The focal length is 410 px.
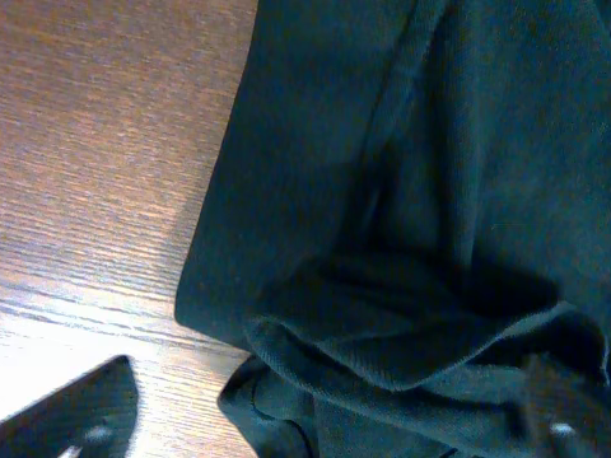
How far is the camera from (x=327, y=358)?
0.504 feet

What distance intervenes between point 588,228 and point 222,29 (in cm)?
16.6

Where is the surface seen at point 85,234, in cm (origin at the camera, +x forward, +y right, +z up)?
(18.0, -9.2, -0.2)

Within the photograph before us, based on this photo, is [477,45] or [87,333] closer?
[477,45]

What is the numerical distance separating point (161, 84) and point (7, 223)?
0.292ft

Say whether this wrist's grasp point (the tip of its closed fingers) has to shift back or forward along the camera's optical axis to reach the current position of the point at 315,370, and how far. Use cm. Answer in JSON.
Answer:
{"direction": "forward", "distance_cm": 5.8}

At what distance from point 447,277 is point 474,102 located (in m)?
0.068

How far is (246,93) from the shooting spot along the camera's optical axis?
0.165m

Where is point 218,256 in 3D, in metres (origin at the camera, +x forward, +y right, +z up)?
(0.168, -0.034, -0.011)

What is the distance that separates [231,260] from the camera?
0.167 m

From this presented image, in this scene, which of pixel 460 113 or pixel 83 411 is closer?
pixel 83 411

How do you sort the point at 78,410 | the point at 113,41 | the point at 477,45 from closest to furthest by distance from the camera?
the point at 78,410
the point at 477,45
the point at 113,41

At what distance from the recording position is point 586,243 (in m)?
0.158

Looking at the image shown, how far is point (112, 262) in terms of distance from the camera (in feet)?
0.595

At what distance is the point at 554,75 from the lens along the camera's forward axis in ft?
0.498

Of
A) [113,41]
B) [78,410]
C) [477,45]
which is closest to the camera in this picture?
[78,410]

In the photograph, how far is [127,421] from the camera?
0.302ft

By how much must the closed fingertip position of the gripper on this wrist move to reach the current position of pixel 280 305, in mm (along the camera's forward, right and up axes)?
(66, -15, 4)

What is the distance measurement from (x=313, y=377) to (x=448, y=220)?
0.079 meters

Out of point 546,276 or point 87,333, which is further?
point 87,333

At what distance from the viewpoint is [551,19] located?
0.487ft

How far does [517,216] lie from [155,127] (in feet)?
0.492

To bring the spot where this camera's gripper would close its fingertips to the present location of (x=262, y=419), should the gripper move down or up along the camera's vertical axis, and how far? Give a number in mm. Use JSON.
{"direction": "down", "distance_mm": 47}

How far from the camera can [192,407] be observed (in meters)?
0.188

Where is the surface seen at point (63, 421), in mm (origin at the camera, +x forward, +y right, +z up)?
(71, -40, -32)

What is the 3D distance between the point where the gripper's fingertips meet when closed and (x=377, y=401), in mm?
67

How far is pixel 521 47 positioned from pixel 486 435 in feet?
0.503
